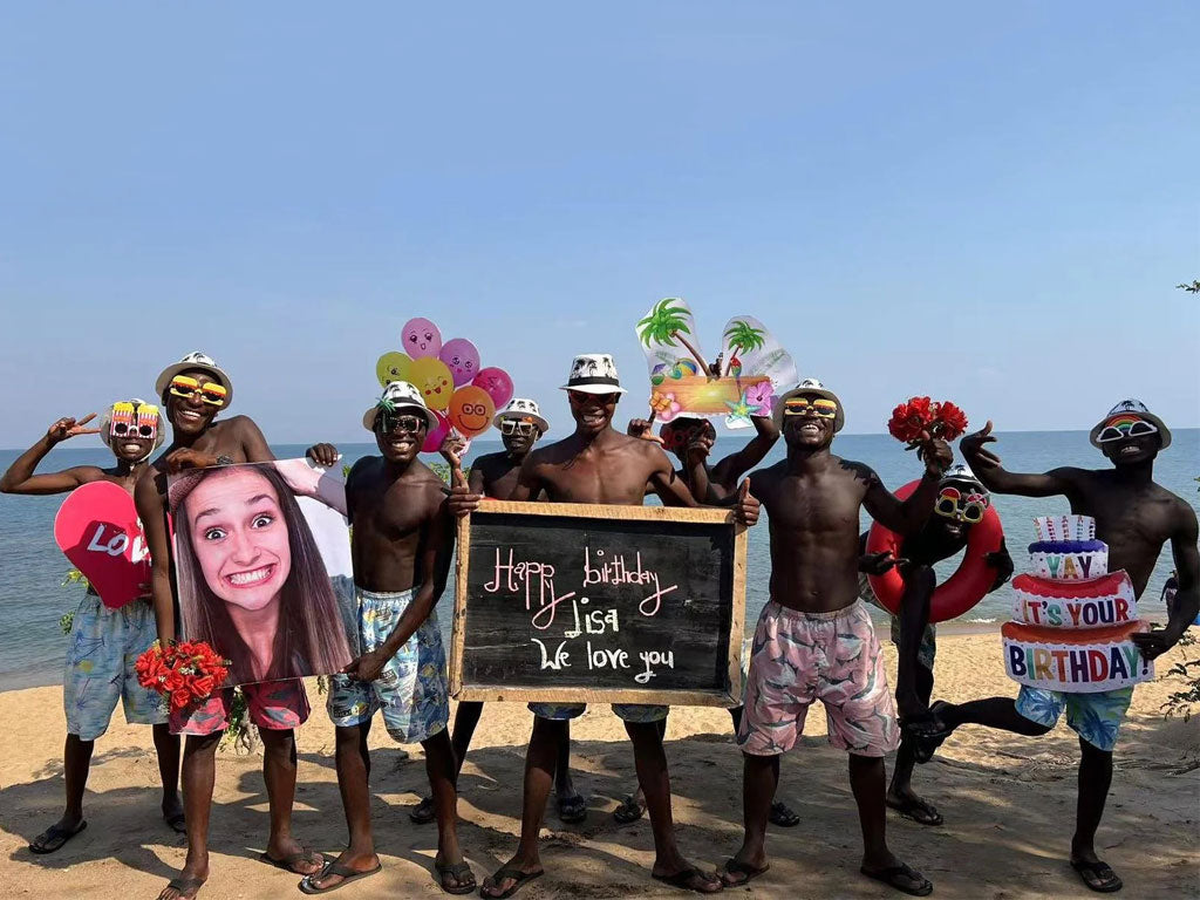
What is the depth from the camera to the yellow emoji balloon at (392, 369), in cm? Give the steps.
Edges: (375, 369), (410, 369)
Actual size across the line of sight ≈ 29.8 cm
Apparent size = 410 - 375 = 35 px
Focal length ≈ 840 px
Distance from the camera = focal length × actual size / apparent size = 840 × 29.8 / 35 = 715.2 cm
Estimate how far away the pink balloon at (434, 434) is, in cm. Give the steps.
Edges: (443, 412), (430, 453)
Actual size across the line of sight ≈ 32.1 cm
Apparent size = √((443 - 430)² + (453 - 412)²) = 43 px
Distance from the camera = focal length × actual size / apparent size = 840 × 32.1 / 43 = 627.1 cm
